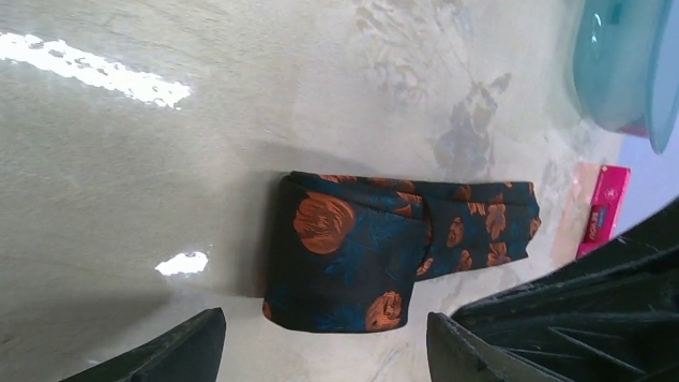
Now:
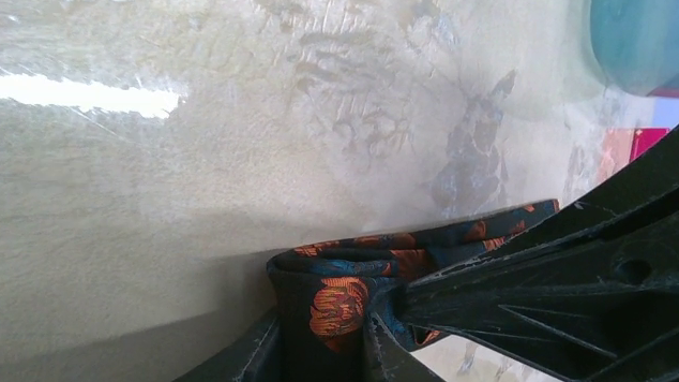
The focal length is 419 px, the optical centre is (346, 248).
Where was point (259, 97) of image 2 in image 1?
[330, 22]
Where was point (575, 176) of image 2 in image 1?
[547, 186]
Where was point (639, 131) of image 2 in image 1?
[605, 167]
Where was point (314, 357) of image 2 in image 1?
moved
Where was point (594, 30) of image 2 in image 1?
[577, 63]
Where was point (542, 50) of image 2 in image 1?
[533, 65]
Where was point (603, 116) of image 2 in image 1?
[576, 142]
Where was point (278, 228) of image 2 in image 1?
[324, 129]
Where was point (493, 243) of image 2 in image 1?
[475, 206]
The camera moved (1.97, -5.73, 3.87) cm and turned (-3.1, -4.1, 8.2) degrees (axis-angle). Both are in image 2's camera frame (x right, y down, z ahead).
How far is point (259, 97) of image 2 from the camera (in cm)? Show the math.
Same point in image 1: (330, 22)
Lens distortion: small
Without the rotation = (330, 22) rotated by (3.1, 4.1, -8.2) degrees = (325, -5)
Disparity in y = -5 - 97 = -102 px
Pixels from centre = -5 - 248 = -253 px
Depth = (focal length * move down - pixels from centre * move ahead) / disparity = (419 * (-5.73) - (-253) * 3.87) / (-102) = (-2400.87 - (-979.11)) / (-102) = -1421.76 / (-102) = 13.9 cm
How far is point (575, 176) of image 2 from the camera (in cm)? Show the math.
Same point in image 1: (547, 186)
Lens distortion: small
Without the rotation = (547, 186) rotated by (3.1, 4.1, -8.2) degrees = (574, 128)
Disparity in y = 128 - 176 = -48 px
Pixels from centre = 128 - 248 = -120 px
Depth = (focal length * move down - pixels from centre * move ahead) / disparity = (419 * (-5.73) - (-120) * 3.87) / (-48) = (-2400.87 - (-464.4)) / (-48) = -1936.47 / (-48) = 40.3 cm
